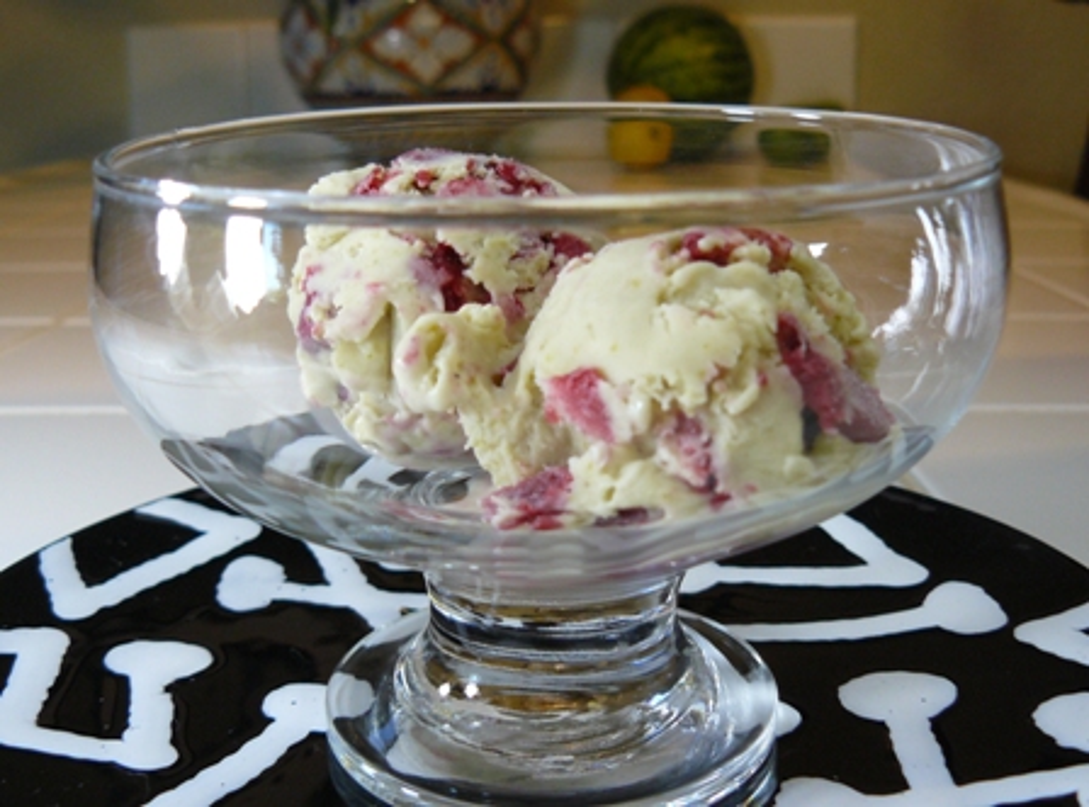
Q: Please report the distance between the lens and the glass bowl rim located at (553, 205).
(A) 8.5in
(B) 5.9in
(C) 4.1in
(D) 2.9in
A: (A)
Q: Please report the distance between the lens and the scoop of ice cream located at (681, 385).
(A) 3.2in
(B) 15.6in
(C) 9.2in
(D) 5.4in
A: (C)
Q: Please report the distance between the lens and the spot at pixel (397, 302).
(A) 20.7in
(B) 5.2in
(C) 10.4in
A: (C)
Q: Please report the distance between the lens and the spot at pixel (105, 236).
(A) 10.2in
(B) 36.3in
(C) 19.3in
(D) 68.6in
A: (A)
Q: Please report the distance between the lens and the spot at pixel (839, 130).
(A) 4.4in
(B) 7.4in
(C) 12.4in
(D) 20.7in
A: (C)
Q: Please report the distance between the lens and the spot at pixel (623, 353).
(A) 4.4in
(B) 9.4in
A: (B)
